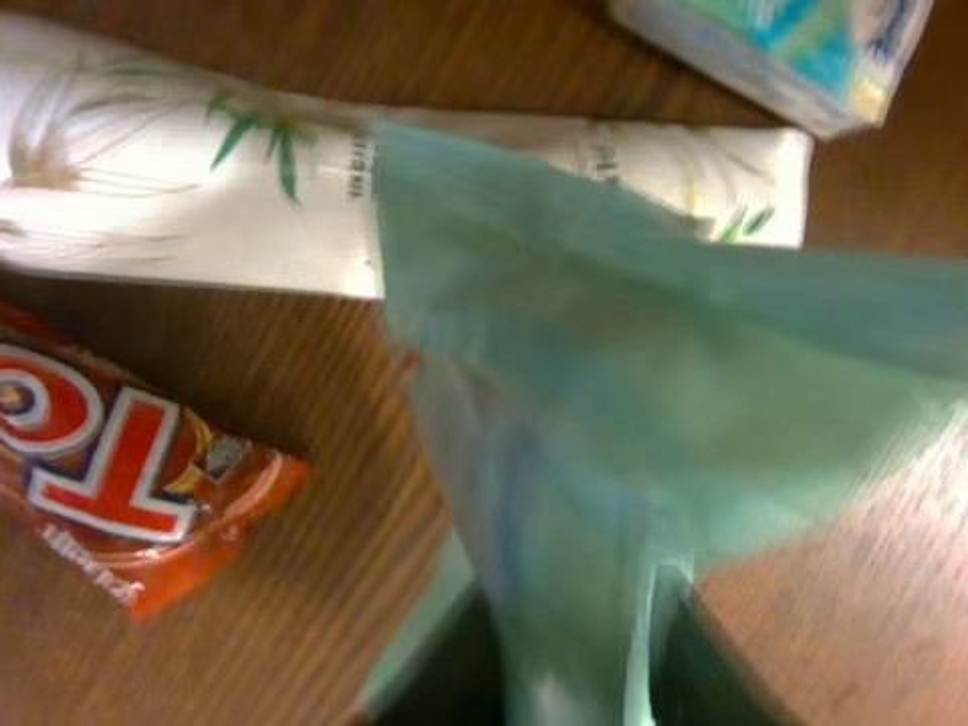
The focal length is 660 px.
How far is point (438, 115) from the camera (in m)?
0.174
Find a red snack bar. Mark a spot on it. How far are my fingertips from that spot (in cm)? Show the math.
Where the fingertips would meet: at (573, 601), depth: about 9.5 cm
Red snack bar: at (140, 491), depth: about 15.6 cm
Ahead = object depth - fingertip depth = 15.6 - 9.5 = 6.1 cm
Right of the fingertips: about -10.4 cm
Down from the fingertips: about -0.3 cm
Distance = sqrt(ahead^2 + right^2 + down^2) = sqrt(6.1^2 + (-10.4)^2 + (-0.3)^2) = 12.1 cm
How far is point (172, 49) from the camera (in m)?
0.162
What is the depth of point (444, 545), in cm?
18.8
